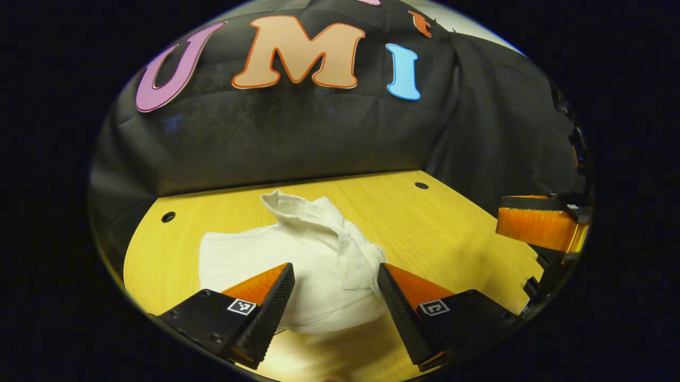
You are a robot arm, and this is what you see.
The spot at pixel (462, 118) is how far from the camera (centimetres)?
51.5
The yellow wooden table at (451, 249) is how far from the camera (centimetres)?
27.9
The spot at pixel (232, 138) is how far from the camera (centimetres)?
33.1
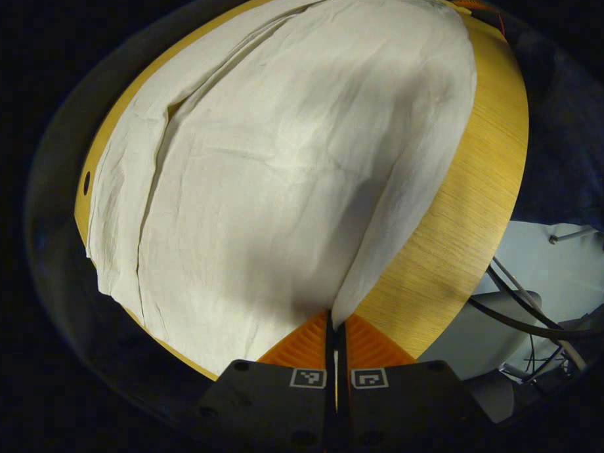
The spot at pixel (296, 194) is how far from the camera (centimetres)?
12.5
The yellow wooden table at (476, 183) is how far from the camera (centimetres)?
9.3
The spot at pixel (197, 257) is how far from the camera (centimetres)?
15.1
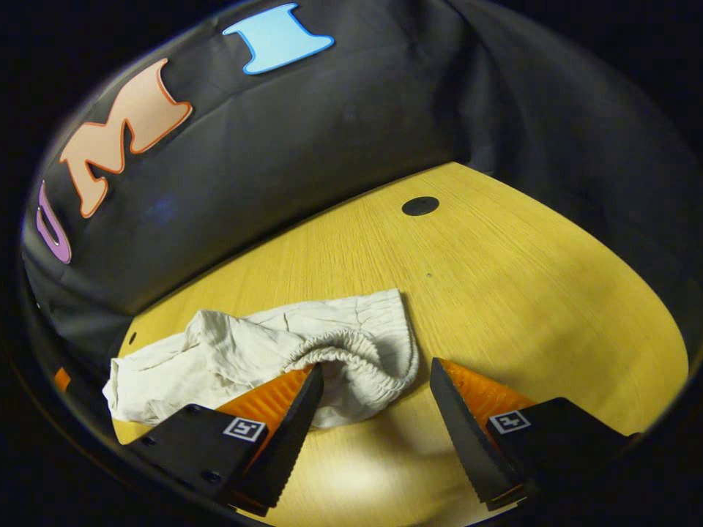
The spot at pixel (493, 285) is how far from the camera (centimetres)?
18.7
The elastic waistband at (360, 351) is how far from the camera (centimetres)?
15.1
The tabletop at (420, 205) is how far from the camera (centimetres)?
33.6
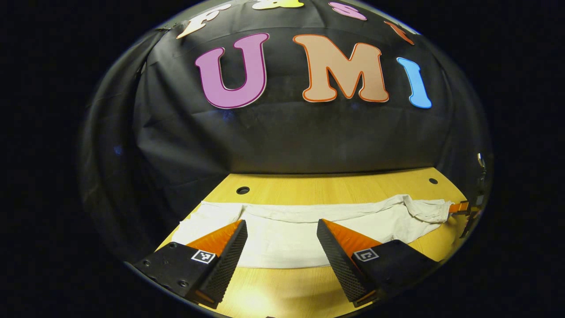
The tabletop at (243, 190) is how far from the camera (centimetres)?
50.8
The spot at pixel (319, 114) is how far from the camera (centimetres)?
40.6
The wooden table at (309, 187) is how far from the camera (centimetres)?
47.9
